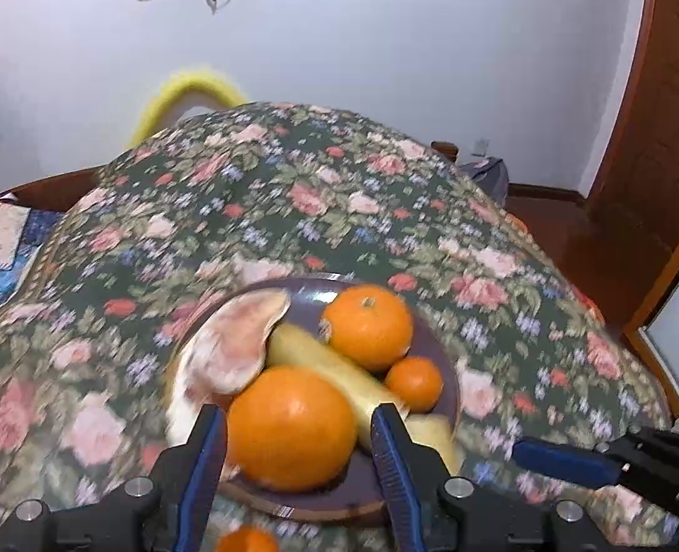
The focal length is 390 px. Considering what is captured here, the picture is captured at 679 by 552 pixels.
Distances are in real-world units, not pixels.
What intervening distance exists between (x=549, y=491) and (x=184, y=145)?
24.03 inches

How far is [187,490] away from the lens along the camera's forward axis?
7.1 centimetres

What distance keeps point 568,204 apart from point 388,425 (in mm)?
2455

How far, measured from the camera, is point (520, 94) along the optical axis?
1555mm

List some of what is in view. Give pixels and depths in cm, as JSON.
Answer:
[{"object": "large orange", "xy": [292, 428], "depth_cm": 16.2}]

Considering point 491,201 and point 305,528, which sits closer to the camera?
point 305,528

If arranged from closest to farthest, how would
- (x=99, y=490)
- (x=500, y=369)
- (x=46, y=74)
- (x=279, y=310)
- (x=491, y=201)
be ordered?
(x=99, y=490) < (x=279, y=310) < (x=500, y=369) < (x=491, y=201) < (x=46, y=74)

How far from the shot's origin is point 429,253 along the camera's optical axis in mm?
405

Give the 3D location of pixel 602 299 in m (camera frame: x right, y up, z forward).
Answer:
(1.155, -0.070, 1.401)

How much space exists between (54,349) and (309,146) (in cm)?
43.3

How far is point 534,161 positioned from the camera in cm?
185.6

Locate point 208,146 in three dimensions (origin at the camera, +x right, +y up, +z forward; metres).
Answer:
(-0.190, 0.197, 0.528)

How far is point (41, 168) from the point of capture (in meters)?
1.167

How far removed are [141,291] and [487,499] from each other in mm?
329

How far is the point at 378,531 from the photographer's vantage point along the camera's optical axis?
18.1 cm

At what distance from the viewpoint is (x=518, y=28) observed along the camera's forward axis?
1315 millimetres

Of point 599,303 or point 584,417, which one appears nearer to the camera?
point 584,417

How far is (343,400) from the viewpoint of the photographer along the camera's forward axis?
18.2 cm
